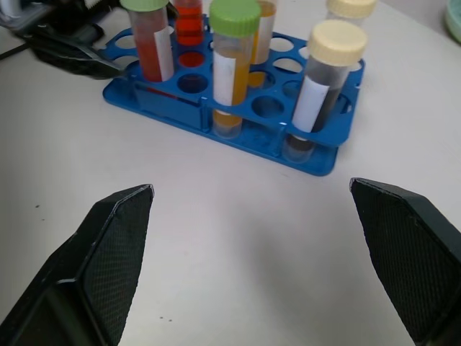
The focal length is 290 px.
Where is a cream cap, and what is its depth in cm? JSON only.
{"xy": [336, 41], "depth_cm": 17.3}
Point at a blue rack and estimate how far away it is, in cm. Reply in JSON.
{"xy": [266, 111], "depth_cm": 25.2}
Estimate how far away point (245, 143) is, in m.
0.265
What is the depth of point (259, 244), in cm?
21.6
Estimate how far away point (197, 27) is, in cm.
27.5
